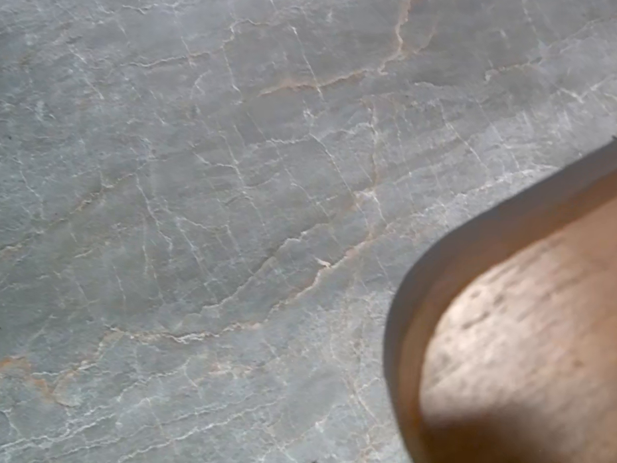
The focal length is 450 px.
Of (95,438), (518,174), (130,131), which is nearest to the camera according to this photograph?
(518,174)

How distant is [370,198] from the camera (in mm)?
228

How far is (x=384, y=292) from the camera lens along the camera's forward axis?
21.7 cm

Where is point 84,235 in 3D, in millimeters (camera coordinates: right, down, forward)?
(-104, 2, 256)

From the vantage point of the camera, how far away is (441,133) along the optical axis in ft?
0.745

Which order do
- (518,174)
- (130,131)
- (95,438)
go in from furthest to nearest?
(130,131)
(95,438)
(518,174)

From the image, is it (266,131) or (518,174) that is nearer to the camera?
(518,174)

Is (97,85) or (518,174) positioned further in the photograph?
(97,85)

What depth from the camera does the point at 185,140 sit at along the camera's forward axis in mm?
255

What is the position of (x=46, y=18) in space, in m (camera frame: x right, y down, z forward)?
(-0.132, -0.106, 0.286)

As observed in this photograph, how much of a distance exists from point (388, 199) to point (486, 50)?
97mm

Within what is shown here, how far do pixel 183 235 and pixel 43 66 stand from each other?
116 millimetres

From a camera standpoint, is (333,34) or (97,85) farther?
(97,85)

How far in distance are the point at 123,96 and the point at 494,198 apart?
0.654 feet

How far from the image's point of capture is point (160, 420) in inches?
9.02

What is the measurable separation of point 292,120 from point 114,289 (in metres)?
0.115

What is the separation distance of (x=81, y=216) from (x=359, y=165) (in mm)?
138

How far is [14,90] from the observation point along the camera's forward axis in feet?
0.919

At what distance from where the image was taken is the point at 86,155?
264 millimetres

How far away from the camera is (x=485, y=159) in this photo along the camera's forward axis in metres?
0.219

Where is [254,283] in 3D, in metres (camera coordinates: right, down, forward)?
(-0.023, 0.024, 0.233)

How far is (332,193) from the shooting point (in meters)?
0.233

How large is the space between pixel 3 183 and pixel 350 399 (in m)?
0.199
